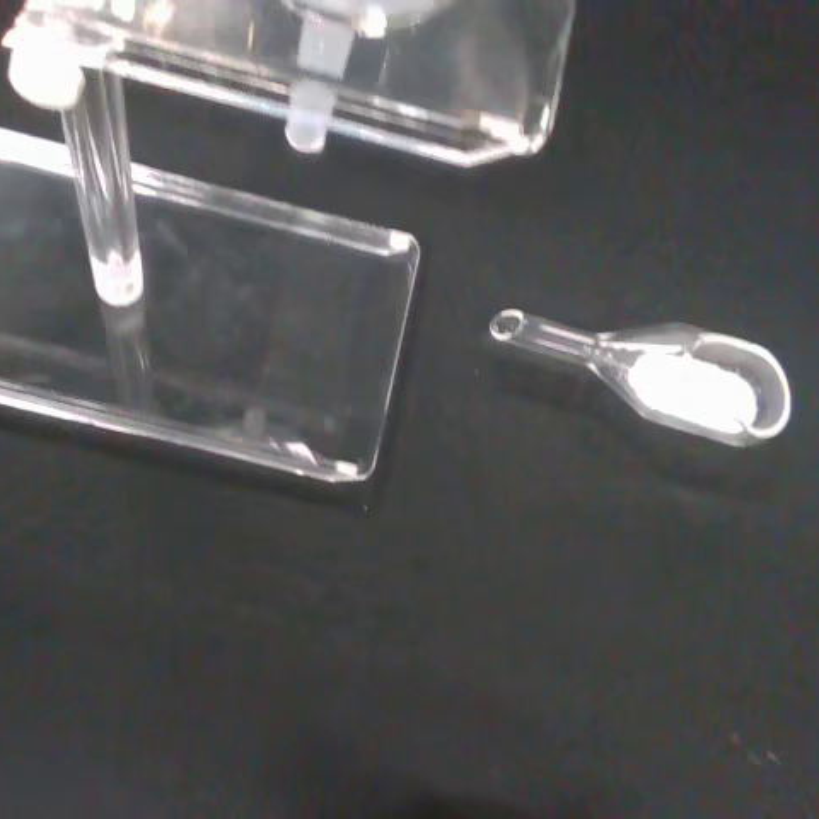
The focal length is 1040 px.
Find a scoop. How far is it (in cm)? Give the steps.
Location: (697, 383)
Edges: (494, 319), (791, 409)
Apparent size = √((791 - 494)² + (409 - 319)²) = 310 px
Actual size ≈ 10.6 cm
Distance = focal length × actual size / apparent size = 1040 × 10.6 / 310 = 35.6 cm
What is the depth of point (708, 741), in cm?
33.4
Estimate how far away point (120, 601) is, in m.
0.325
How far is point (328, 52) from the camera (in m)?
0.185
